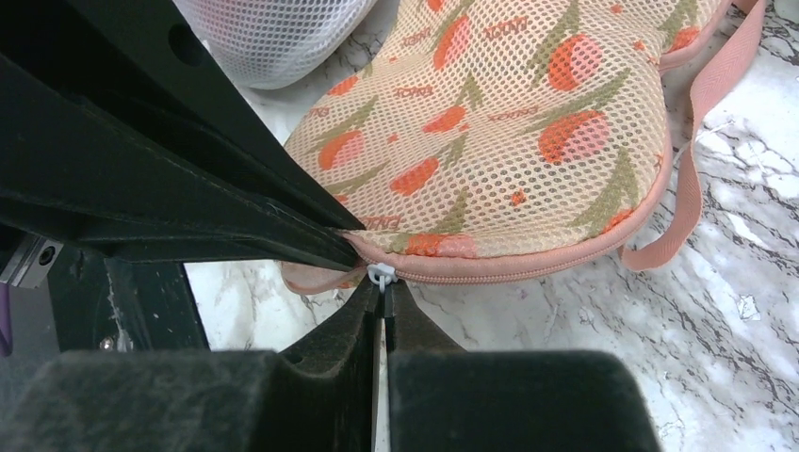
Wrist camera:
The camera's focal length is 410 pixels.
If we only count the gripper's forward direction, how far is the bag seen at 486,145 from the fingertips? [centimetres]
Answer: Approx. 4.1 cm.
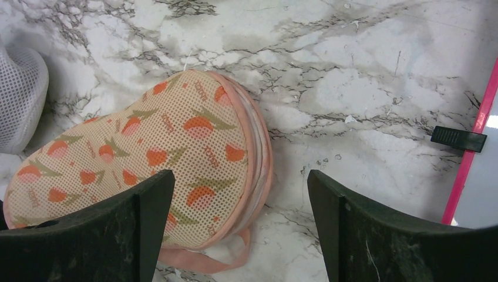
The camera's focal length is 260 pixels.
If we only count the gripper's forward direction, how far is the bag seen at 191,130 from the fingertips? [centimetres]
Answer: Approx. 8.5 cm.
